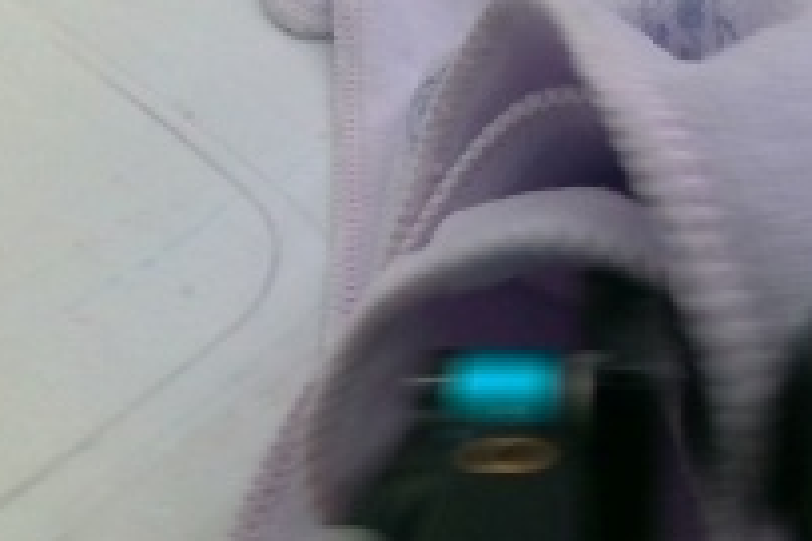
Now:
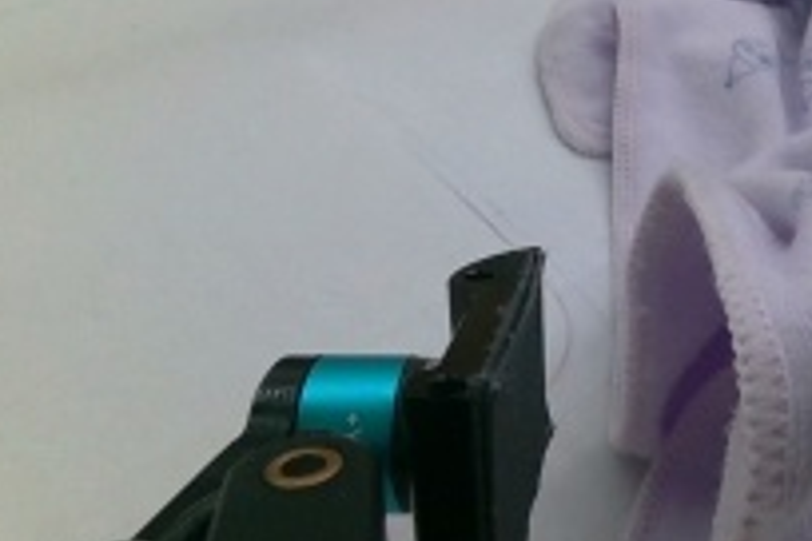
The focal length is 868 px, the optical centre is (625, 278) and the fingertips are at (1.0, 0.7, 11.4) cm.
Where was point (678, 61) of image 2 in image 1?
out of view
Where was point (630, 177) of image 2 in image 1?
[355, 55]
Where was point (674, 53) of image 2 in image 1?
out of view
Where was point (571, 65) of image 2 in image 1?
out of view
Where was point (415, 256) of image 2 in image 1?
[69, 180]
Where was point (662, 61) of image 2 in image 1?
out of view
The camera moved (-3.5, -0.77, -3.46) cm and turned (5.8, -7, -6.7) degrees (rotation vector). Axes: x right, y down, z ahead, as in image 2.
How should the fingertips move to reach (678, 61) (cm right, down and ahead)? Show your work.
Match in image 1: out of view, so can't triangulate
Depth: about 27.9 cm
Right of the camera = (x - centre x) * depth / focal length = (678 - 625) * 27.9 / 868 = 1.7 cm
Down from the camera = (y - centre y) * depth / focal length = (61 - 278) * 27.9 / 868 = -7.0 cm
Offset = (right, down, depth) - fingertips = (1.7, -7.0, 27.9) - (1.0, 0.7, 11.4) = (0.7, -7.7, 16.5) cm
Between the fingers? no
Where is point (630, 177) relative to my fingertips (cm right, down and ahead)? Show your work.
Match in image 1: (355, 55)
Lens distortion: small
Without the rotation = (355, 55) rotated by (-5.8, 7, 6.7) degrees = (493, 129)
Parallax in x = 493 - 630 = -137 px
Pixels from centre = 493 - 625 = -132 px
Depth = (focal length * move right - pixels from centre * move ahead) / parallax = (868 * (-3.5) - (-132) * (-3.46)) / (-137) = (-3038 - 456.72) / (-137) = -3494.72 / (-137) = 25.5 cm
Right of the camera = (x - centre x) * depth / focal length = (630 - 625) * 25.5 / 868 = 0.1 cm
Down from the camera = (y - centre y) * depth / focal length = (177 - 278) * 25.5 / 868 = -3.0 cm
Offset = (right, down, depth) - fingertips = (0.1, -3.0, 25.5) - (1.0, 0.7, 11.4) = (-0.9, -3.7, 14.1) cm
Between the fingers? no
